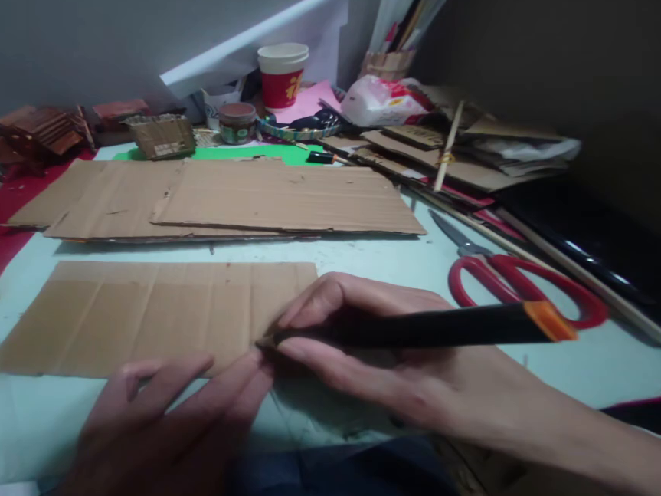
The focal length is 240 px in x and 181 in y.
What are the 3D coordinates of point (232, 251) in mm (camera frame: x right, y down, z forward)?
(-94, 5, 220)

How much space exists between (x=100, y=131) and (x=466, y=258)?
1.900 ft

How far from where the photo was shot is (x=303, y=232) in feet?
0.770

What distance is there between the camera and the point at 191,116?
401 mm

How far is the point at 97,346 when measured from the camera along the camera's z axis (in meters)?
0.124

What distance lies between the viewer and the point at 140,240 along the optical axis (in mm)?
182

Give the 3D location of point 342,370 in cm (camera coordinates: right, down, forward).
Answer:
(0.4, 7.2, 11.1)

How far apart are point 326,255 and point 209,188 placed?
0.525ft

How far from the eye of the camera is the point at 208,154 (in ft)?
1.122

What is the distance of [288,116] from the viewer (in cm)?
41.5

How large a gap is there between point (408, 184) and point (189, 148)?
309 millimetres

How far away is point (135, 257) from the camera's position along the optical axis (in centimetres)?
18.5

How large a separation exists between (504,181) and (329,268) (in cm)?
21.0

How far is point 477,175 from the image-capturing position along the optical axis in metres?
0.311

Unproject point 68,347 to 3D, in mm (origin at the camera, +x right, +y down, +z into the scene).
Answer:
(-180, 95, 116)

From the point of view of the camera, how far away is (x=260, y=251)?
22.7 cm
